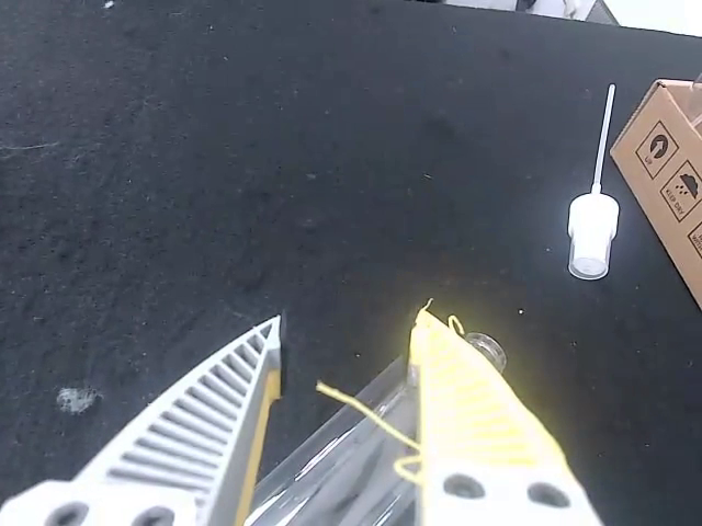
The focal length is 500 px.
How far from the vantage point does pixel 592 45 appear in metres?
0.399

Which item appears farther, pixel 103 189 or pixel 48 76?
pixel 48 76

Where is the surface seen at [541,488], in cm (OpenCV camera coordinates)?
(3.2, 3.6, 7.8)

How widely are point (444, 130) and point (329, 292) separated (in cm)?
14.5

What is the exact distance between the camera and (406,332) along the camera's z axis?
0.726 ft

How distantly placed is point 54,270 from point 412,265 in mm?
163

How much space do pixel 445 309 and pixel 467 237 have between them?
0.048m

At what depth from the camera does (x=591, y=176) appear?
0.299 meters

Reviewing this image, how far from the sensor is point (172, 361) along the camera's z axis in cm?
20.1

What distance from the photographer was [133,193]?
0.253m

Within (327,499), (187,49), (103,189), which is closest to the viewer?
(327,499)

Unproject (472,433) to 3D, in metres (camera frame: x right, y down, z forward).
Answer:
(0.025, 0.033, 0.092)

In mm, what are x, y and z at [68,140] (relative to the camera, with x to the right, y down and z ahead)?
(-145, -63, 271)

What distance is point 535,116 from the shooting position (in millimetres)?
332

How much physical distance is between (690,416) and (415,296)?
0.410 ft

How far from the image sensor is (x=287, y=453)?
18.5 centimetres

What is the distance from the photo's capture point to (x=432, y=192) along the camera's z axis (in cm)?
27.8

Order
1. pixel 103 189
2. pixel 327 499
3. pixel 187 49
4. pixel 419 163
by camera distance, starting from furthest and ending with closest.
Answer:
pixel 187 49
pixel 419 163
pixel 103 189
pixel 327 499

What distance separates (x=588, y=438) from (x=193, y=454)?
0.569 ft

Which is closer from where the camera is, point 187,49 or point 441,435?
point 441,435

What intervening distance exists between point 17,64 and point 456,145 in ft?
0.905

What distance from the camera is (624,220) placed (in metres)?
0.279
